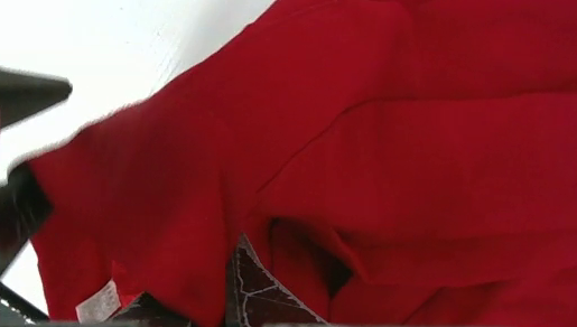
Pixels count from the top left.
What is the depth value of pixel column 252, row 5? In metres, please. Use a full sentence.
From the viewpoint of this photo, pixel column 252, row 5 is 0.356 metres away.
Estimate the camera's range to pixel column 52, row 6. In metres, please. Use a full sentence.
The distance between the lens and pixel column 52, row 6 is 0.347 metres.
Estimate the camera's range to pixel column 418, row 121. In metres, please. Use a full sentence.
From the lens, pixel column 418, row 121 is about 0.305 metres away.
If you measured straight from pixel column 393, row 167 to pixel column 252, row 5 with a ruler, what would you get? In metres, please. Use a full sentence.
From pixel column 393, row 167 to pixel column 252, row 5 it is 0.158 metres.
Is pixel column 44, row 36 less than 0.82 metres out from the lens?
Yep
In three-dimensional space, how far apart are pixel column 411, row 5 and pixel column 44, row 36? In metres, please. Use a full sentence.
Going straight from pixel column 411, row 5 to pixel column 44, row 36 covers 0.261 metres.
Tell me the distance from the camera to pixel column 411, row 5. In metres, please. Use a full sentence.
Along the camera's viewing axis, pixel column 411, row 5 is 0.317 metres out.
